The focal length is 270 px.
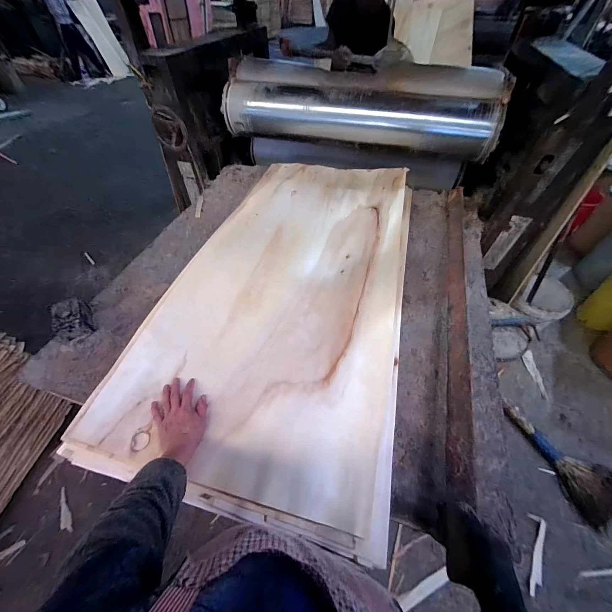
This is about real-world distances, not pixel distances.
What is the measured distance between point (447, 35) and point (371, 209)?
1.963m

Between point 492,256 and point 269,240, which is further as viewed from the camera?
point 492,256

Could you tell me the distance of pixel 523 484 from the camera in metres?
1.124

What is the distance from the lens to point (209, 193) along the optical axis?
116.7 cm

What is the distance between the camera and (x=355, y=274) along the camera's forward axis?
31.63 inches

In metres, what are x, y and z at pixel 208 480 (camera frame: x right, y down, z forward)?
(-0.177, 0.317, 0.486)

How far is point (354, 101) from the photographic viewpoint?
105.8 cm

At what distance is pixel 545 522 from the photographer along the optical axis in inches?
40.37

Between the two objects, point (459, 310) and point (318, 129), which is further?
point (318, 129)

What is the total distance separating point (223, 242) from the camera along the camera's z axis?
900 millimetres

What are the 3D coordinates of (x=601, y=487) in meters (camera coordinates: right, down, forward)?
(1.185, 0.726, 1.071)

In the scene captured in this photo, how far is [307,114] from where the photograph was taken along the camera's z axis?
3.721ft

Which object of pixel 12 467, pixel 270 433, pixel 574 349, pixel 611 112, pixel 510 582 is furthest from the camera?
pixel 574 349

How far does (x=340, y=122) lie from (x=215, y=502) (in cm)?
134.2

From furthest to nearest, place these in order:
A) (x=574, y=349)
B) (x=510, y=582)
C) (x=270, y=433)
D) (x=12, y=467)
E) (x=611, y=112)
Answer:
(x=574, y=349) > (x=12, y=467) > (x=611, y=112) > (x=270, y=433) > (x=510, y=582)

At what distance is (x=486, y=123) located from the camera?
92.7 cm

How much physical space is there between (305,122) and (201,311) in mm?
962

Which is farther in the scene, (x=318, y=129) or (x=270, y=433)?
(x=318, y=129)

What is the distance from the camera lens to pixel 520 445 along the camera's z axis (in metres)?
1.202

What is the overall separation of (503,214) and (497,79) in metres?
0.468

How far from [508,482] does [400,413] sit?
0.954 m

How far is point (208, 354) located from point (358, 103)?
1.098m

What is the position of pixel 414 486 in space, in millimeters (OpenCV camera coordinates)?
(217, 361, 533)
